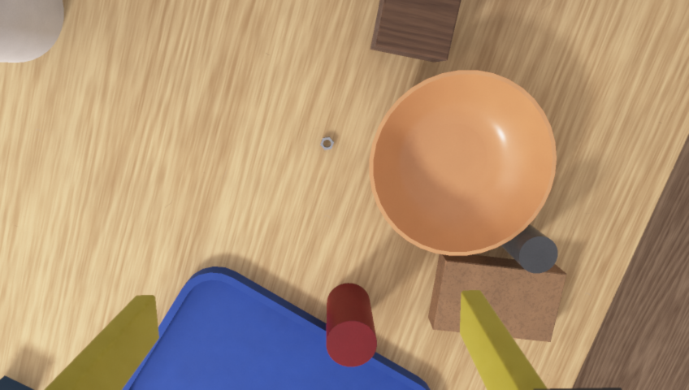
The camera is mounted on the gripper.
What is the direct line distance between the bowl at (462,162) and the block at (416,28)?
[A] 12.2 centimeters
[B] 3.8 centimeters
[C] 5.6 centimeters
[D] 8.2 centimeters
A

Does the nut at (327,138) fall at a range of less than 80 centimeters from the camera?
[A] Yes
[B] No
A

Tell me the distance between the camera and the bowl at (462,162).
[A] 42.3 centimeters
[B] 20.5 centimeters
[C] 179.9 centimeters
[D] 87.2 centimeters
A

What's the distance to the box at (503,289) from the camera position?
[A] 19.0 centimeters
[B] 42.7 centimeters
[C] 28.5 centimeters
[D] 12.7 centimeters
B

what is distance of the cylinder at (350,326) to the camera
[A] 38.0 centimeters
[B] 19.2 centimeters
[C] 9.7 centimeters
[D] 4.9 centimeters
A

